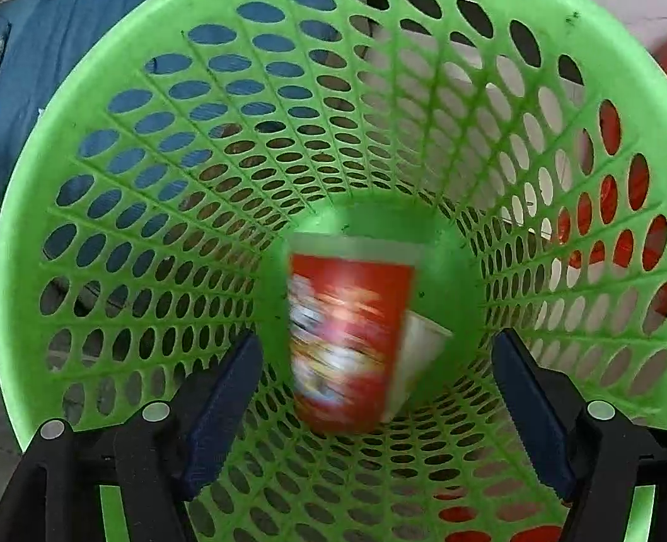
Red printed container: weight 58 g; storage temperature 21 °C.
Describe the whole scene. The camera looks down into a bright green plastic basket with rows of oval holes in its sides. A blurry red cup-shaped container with a pale rim and printed graphics is inside, with a whitish item partly hidden behind it. Two dark gripper fingers reach in from the lower corners, and blue fabric and red objects can be seen outside the basket.
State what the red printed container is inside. It is inside a green plastic basket with oval holes.
From where this photo was taken, how far away is pixel [412, 357] (millimeters)? 260 millimetres
Which sits further from the lens, pixel [355, 440] or the green perforated basket at [658, 158]? Pixel [355, 440]
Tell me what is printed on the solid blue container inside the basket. The container is red, with blurry, multicoloured graphics.
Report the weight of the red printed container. The red printed container weighs 58 g.
